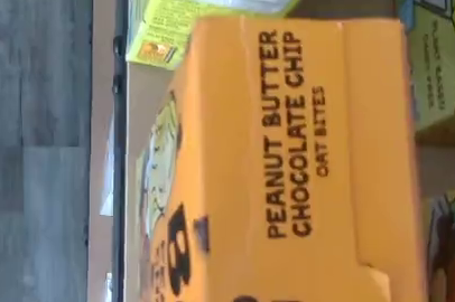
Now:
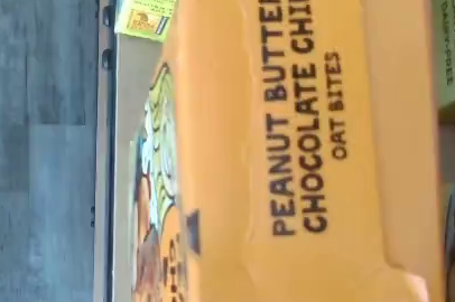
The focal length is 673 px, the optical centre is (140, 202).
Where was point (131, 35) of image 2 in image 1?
[141, 63]
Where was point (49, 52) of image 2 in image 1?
[44, 76]
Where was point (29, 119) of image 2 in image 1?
[24, 141]
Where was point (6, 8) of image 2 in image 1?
[1, 34]
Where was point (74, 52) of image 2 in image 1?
[68, 76]
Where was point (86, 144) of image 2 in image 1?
[80, 166]
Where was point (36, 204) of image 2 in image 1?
[30, 224]
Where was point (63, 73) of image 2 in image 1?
[57, 96]
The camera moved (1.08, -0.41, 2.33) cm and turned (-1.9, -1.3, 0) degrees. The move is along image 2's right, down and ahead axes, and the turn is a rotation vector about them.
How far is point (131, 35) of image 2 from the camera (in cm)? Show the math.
In image 1: (141, 63)
Lens distortion: small
Corrected for the turn = (141, 63) rotated by (1.9, 1.3, 0) degrees = (156, 40)
Parallax in x = 156 − 131 = 25 px
Pixels from centre = 156 − 140 = 16 px
Depth = (focal length × move right − pixels from centre × move ahead) ÷ parallax = (673 × 1.08 − 16 × 2.33) ÷ 25 = (726.84 − 37.28) ÷ 25 = 689.56 ÷ 25 = 27.6 cm
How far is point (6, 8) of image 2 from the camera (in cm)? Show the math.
In image 1: (1, 34)
Lens distortion: small
Corrected for the turn = (1, 34) rotated by (1.9, 1.3, 0) degrees = (16, 11)
Parallax in x = 16 − 6 = 10 px
Pixels from centre = 16 − 140 = -124 px
Depth = (focal length × move right − pixels from centre × move ahead) ÷ parallax = (673 × 1.08 − (-124) × 2.33) ÷ 10 = (726.84 − (-288.92)) ÷ 10 = 1015.76 ÷ 10 = 101.6 cm
